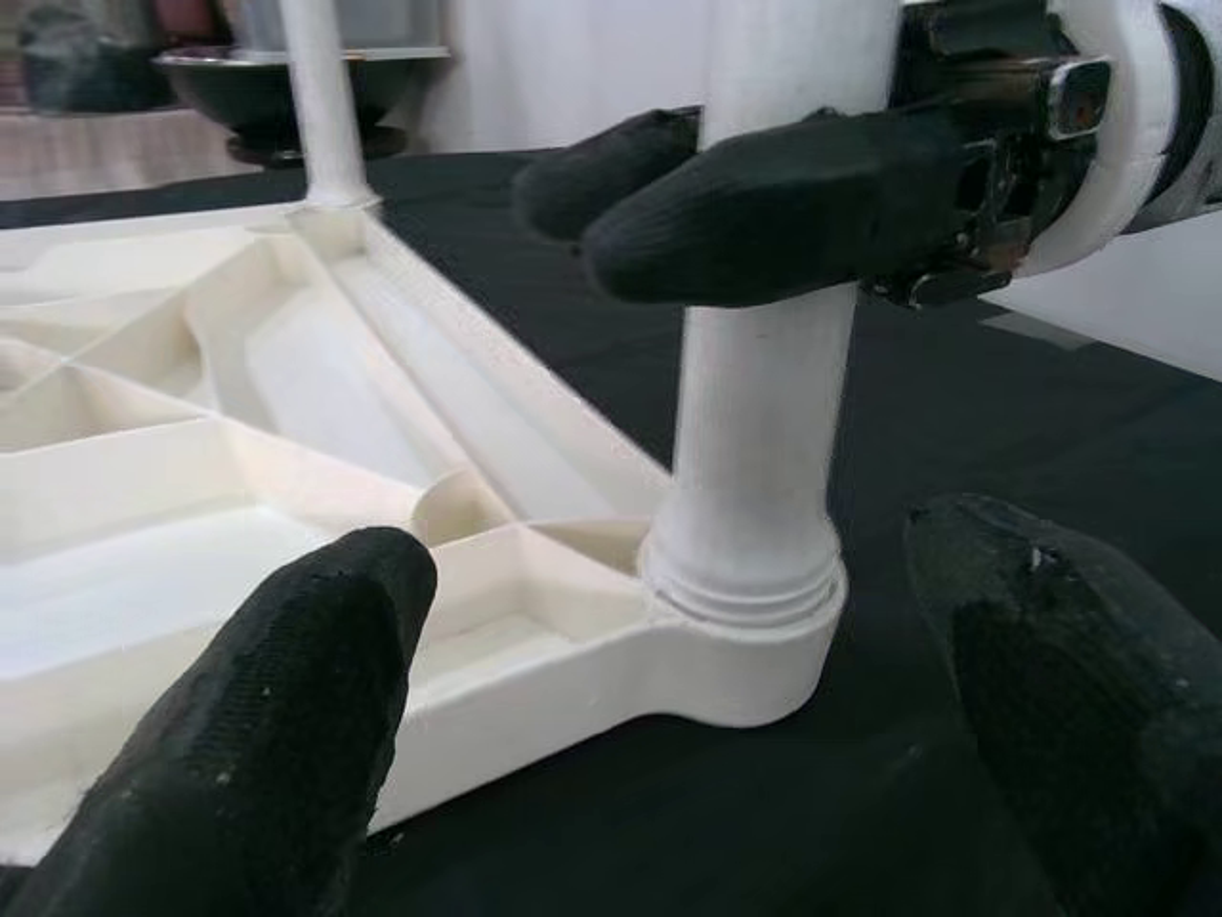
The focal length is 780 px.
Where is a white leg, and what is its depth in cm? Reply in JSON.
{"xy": [312, 27], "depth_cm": 45.3}
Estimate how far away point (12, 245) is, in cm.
43.3
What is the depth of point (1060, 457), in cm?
32.5
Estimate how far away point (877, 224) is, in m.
0.115
